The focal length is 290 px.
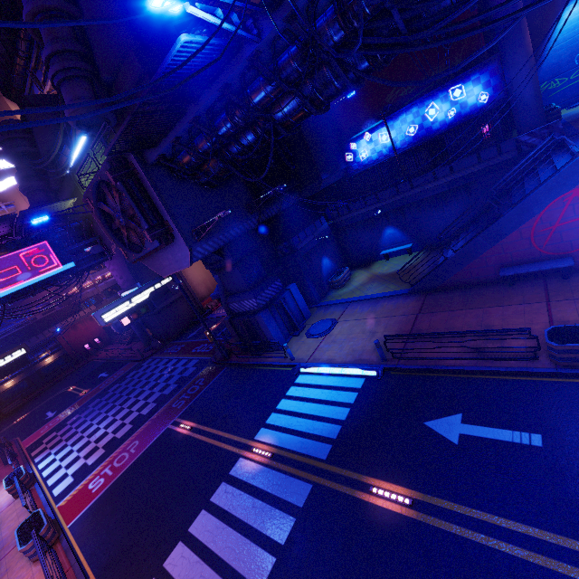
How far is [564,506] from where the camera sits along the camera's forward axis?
6215mm

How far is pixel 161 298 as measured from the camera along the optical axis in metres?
33.0

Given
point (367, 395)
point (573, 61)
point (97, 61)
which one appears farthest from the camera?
point (573, 61)

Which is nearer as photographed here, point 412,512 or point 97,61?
point 412,512

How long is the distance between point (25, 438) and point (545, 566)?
118 feet

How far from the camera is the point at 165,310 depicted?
107ft

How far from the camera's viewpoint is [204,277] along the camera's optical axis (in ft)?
127

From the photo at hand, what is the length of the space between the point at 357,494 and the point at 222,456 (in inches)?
251

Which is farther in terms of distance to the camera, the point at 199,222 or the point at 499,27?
the point at 499,27

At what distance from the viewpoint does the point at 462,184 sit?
60.0 feet

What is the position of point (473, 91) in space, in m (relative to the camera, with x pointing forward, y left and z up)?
(20.66, -13.14, 14.10)

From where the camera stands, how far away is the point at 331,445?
10.3m

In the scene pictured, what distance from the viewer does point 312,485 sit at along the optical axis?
9.29 m

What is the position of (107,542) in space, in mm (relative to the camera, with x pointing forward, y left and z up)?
(11055, 6961, -9656)

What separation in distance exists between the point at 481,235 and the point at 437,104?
14598 mm

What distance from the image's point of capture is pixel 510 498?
6.75 meters

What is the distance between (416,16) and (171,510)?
17934mm

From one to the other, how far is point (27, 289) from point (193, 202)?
69.3 ft

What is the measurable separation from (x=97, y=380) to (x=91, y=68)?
29.3 meters

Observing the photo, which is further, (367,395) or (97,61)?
(97,61)

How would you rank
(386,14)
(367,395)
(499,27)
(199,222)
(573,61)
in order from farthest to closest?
(573,61) → (499,27) → (199,222) → (367,395) → (386,14)

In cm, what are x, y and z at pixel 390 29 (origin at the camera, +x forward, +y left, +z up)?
(817, -285, 734)

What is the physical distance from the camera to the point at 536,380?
9008 mm
